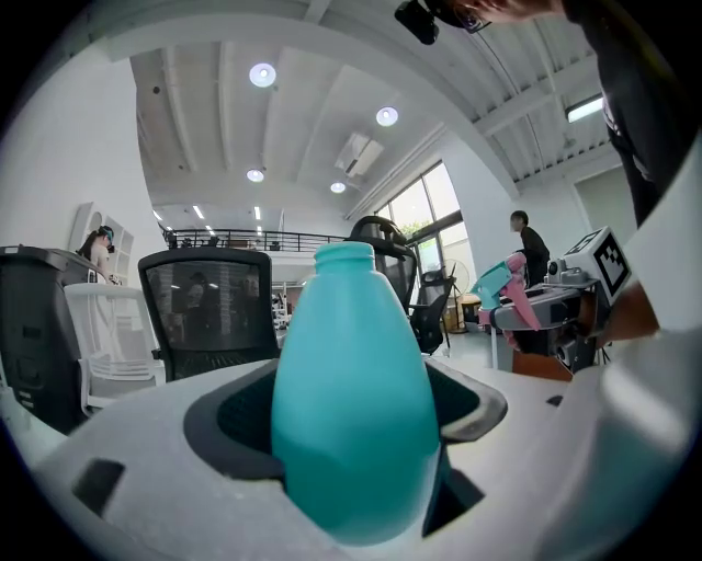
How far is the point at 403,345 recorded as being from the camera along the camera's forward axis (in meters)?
0.077

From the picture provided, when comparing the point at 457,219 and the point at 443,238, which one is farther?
the point at 443,238

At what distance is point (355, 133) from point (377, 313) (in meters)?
5.230

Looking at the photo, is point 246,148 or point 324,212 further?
point 324,212

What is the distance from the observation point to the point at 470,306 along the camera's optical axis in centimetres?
299.0

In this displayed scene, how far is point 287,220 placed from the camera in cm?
545.9

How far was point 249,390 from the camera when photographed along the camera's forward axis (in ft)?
0.216

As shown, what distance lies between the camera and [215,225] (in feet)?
14.654

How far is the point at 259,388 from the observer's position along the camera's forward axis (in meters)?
0.072

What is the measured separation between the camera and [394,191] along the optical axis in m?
5.021

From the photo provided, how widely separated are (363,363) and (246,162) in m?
6.229

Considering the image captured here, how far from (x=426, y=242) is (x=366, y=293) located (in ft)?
16.797

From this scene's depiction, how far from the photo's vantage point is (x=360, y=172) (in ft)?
16.316

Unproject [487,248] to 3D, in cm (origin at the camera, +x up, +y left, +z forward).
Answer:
(66.4, -283.0, 284.7)

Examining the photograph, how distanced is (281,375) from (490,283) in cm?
21.0

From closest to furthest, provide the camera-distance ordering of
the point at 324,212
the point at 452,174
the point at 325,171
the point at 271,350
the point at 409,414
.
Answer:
the point at 409,414
the point at 271,350
the point at 452,174
the point at 325,171
the point at 324,212

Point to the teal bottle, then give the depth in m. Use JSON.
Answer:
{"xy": [352, 382], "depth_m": 0.067}

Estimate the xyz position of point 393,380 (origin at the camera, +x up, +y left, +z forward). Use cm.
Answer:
(-4.6, -1.9, 6.8)
